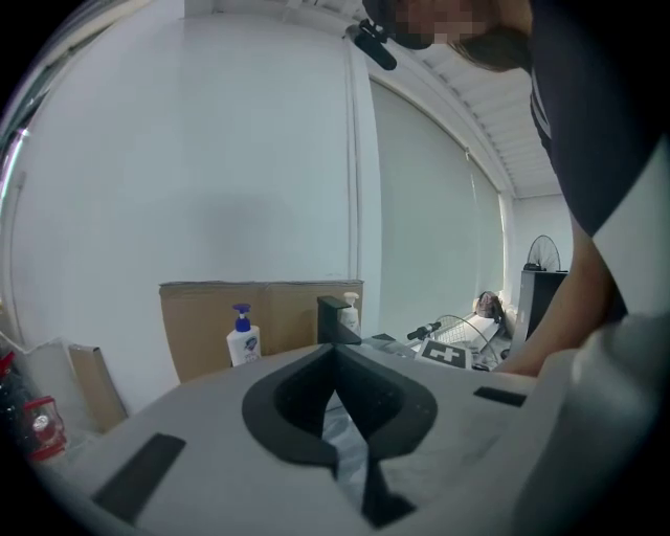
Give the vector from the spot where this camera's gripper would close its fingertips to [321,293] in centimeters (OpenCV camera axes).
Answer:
(-4.6, 2.3, 35.9)

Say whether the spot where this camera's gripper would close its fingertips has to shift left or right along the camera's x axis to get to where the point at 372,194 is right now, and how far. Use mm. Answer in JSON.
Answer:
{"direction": "right", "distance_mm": 131}

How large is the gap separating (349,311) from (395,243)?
0.58m

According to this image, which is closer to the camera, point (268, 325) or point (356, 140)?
point (268, 325)

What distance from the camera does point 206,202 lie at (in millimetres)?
353

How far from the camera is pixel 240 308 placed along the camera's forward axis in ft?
0.95

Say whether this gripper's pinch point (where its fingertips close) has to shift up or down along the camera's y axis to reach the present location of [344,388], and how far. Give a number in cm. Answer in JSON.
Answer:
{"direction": "down", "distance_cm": 2.7}

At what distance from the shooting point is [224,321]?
36.5 centimetres

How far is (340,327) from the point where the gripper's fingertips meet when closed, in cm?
25.5

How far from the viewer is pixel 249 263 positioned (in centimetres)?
41.1

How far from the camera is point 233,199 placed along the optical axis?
0.39 m

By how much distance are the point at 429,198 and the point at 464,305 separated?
1.18 metres

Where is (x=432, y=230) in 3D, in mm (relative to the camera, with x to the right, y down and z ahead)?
(714, -273, 1026)

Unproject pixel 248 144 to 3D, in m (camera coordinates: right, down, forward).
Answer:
(-0.268, -0.387, 0.385)

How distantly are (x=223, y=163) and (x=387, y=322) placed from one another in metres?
1.04

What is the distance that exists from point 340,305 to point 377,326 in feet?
0.99

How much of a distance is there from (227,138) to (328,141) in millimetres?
347

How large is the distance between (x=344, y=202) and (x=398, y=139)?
837 mm

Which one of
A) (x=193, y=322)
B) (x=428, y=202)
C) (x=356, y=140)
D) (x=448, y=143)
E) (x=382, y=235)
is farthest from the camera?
(x=448, y=143)

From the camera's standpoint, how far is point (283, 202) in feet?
1.46

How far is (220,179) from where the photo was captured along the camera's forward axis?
0.36 meters

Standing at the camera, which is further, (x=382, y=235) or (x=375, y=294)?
(x=382, y=235)

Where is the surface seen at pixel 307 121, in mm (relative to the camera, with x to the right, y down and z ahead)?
(-100, -541, 456)

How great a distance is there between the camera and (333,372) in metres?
0.10

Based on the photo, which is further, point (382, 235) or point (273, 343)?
point (382, 235)

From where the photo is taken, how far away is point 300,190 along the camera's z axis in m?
0.47

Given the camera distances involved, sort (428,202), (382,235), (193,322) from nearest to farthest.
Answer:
1. (193,322)
2. (382,235)
3. (428,202)
